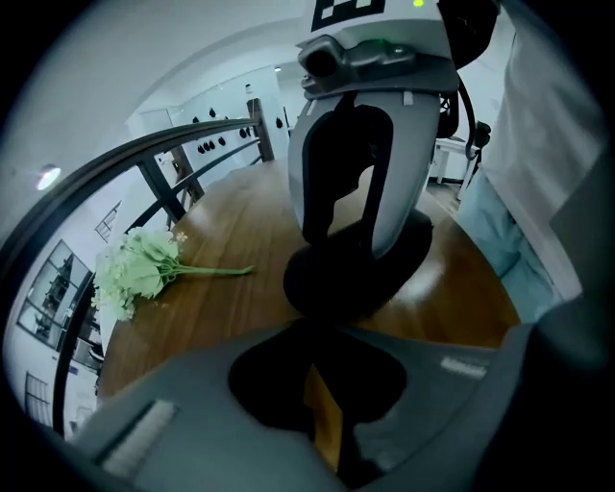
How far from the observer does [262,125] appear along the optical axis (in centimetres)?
137.9

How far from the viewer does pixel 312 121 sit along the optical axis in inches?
3.99

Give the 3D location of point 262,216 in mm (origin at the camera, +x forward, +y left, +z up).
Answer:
(248, 83, 55)

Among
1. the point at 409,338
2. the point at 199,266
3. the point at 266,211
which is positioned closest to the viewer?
the point at 409,338

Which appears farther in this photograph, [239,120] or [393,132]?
[239,120]

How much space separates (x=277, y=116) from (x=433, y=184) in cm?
361.2

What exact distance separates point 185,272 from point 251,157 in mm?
3986

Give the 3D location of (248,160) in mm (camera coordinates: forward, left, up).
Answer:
(3190, 1545, 2198)

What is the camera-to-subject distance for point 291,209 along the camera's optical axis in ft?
0.812

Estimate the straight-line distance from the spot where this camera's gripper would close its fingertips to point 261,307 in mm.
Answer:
59

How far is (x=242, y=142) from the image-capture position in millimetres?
2941

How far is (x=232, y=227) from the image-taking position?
0.790 ft

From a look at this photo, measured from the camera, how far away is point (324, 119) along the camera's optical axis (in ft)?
0.314

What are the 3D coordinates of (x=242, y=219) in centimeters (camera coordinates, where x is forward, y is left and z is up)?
(25.3, 12.4, 5.2)

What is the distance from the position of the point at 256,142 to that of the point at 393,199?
172.1 cm

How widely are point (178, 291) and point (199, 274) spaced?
0.041 meters

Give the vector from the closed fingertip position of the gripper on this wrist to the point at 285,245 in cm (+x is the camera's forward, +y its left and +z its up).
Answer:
(7.8, 3.9, 5.6)

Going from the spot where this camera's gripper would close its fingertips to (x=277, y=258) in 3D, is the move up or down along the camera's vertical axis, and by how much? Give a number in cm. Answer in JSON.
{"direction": "up", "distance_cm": 4.0}

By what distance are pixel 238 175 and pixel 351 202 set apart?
48.3 cm

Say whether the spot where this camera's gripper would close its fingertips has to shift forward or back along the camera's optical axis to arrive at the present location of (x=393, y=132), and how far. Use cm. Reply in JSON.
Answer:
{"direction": "back", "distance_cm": 4.3}

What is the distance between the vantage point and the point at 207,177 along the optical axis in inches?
125.88

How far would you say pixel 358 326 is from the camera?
108 mm

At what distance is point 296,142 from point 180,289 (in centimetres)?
23.2

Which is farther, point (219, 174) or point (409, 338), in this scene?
point (219, 174)

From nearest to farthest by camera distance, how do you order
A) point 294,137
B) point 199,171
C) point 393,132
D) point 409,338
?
point 393,132, point 409,338, point 294,137, point 199,171

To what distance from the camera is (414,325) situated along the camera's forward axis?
98 mm
